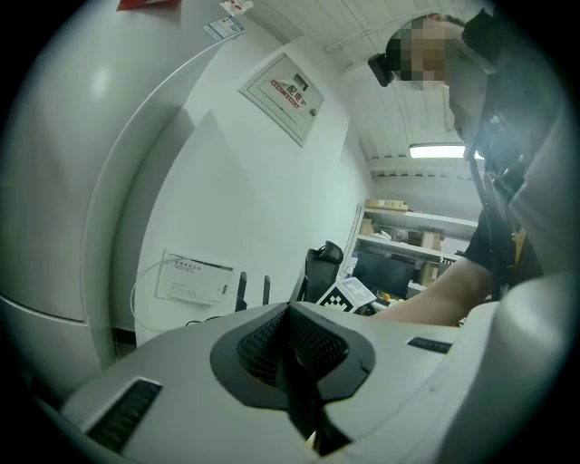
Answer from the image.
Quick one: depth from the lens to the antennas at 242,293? Approximately 7.4 inches.
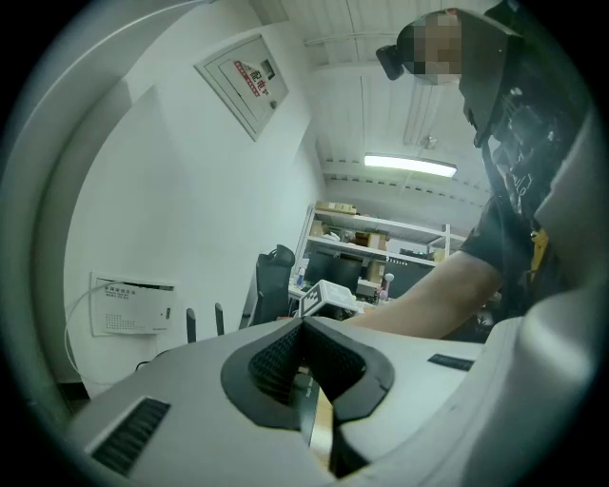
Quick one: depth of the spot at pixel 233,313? Approximately 31.1 inches.
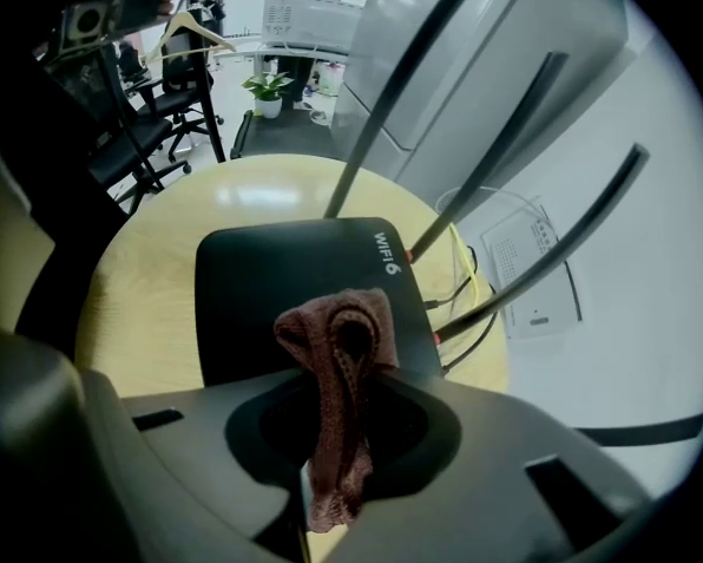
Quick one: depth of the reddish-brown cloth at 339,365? Approximately 3.3 inches.
